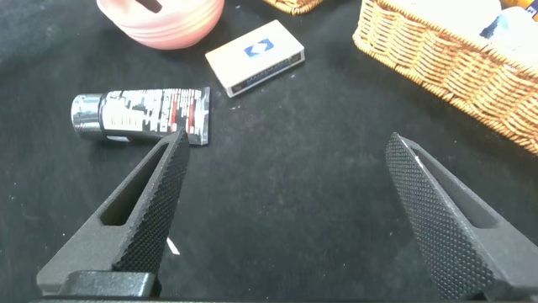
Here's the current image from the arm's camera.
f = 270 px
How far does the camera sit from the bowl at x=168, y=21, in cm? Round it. 28
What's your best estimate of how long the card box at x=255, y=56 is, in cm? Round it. 10
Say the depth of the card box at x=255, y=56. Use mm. 299
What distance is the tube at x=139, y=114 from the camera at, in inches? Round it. 10
